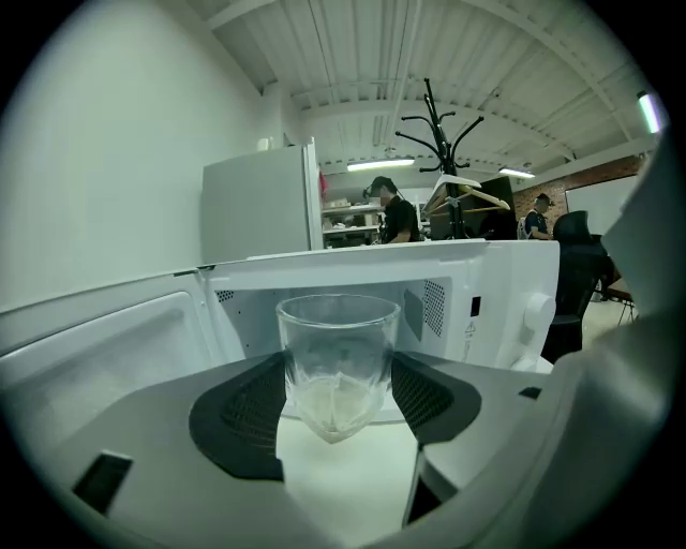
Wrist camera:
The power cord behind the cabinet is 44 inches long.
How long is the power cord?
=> 44 inches
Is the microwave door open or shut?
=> The microwave door is open.
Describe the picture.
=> A gripper holds a clear glass cup in front of an open white microwave, with a coat rack and two people in the room behind.
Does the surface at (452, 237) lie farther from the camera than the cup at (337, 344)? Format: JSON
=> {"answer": true}
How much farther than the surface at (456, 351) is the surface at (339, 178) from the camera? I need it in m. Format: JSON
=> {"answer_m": 3.140}
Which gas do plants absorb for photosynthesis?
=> Carbon dioxide
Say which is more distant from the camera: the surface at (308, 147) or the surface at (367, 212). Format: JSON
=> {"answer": "surface at (367, 212)"}
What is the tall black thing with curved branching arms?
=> A coat rack
